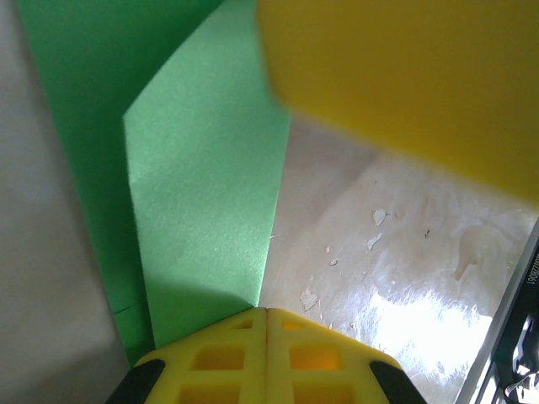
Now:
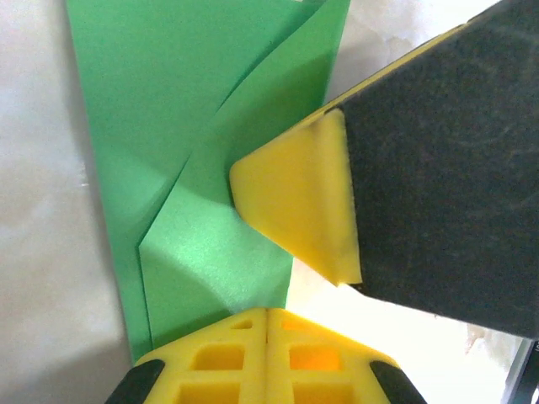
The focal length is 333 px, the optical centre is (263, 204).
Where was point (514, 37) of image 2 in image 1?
out of view
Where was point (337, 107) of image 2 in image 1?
moved
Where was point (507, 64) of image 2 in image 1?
out of view
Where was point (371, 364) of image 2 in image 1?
on the gripper
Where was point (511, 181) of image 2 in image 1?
out of view
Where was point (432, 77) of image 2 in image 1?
out of view
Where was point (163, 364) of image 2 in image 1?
on the gripper
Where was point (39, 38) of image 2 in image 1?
out of view
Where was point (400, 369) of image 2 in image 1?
on the gripper
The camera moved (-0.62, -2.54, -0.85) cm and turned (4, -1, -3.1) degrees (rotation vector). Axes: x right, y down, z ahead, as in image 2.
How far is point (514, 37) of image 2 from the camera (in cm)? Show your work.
Match in image 1: out of view, so can't triangulate
Depth ≈ 4.5 cm
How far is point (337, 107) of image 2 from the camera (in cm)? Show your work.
Match in image 1: it moved, so can't triangulate
Depth ≈ 5.7 cm
